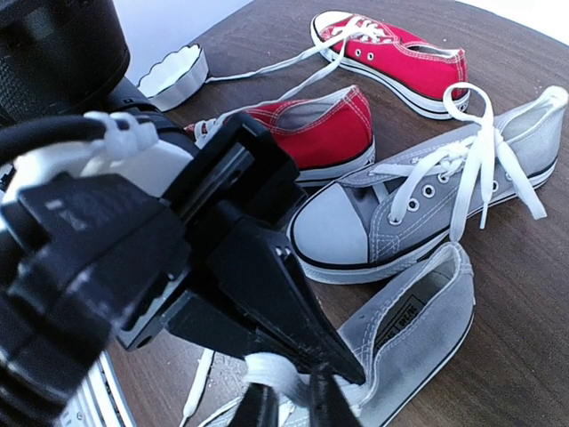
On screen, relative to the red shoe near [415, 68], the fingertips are lower.
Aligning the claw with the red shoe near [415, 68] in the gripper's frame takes 0.116 m to the right and 0.111 m up.
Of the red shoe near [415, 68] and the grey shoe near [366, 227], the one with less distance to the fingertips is the grey shoe.
